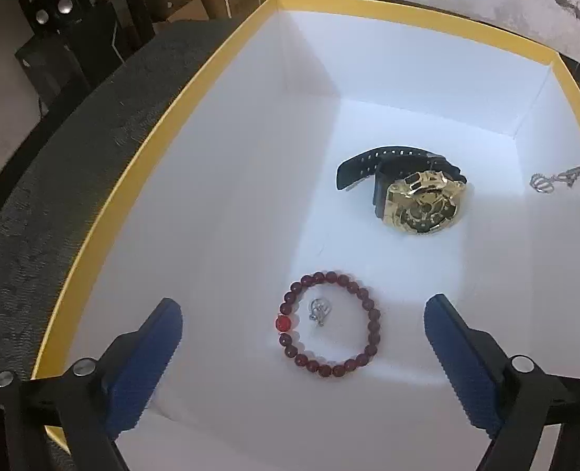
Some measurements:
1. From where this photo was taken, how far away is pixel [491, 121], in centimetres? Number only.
24.4
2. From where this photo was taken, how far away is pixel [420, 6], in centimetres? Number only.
111.7
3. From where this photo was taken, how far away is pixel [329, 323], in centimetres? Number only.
19.5
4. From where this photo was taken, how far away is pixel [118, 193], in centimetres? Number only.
12.2
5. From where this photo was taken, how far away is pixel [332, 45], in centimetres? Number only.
23.5
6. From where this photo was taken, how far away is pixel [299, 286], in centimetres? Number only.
20.5
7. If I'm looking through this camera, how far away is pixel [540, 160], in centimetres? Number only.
19.6
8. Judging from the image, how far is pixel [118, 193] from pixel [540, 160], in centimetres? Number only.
28.8
